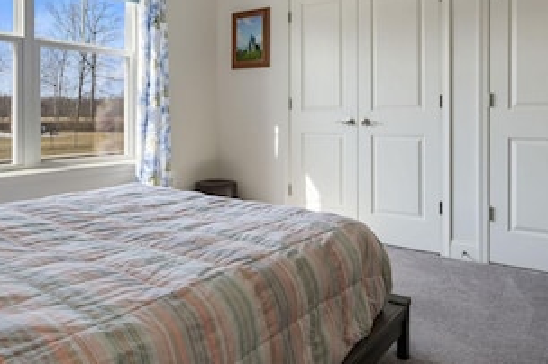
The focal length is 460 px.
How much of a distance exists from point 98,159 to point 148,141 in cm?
41

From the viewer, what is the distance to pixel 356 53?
3626 millimetres

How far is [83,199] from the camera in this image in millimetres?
2077

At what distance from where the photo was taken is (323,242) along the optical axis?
1.59m

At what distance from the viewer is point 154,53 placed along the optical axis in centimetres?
353

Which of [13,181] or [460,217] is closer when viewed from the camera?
[13,181]

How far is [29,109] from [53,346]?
261cm

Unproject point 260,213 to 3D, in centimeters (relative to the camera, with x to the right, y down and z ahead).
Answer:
(-6, 11, 188)

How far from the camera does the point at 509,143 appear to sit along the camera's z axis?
10.3 ft

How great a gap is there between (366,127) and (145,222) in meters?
2.37

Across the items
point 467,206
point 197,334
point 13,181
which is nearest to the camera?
point 197,334

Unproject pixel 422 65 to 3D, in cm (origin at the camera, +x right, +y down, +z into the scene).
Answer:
(108, -88, 336)

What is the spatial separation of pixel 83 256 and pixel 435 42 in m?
2.87

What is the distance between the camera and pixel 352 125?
3743 millimetres

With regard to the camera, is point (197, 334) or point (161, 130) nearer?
point (197, 334)

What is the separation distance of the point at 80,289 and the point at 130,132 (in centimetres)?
287

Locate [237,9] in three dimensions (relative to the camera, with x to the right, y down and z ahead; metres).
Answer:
(-0.36, -1.66, 4.18)

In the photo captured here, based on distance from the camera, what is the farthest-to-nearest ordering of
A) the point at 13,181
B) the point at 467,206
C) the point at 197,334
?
1. the point at 467,206
2. the point at 13,181
3. the point at 197,334

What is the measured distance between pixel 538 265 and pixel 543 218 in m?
0.30

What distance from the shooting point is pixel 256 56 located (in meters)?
4.12

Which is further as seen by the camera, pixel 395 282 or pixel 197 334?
pixel 395 282

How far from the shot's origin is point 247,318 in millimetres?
1203

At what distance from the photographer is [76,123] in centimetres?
333
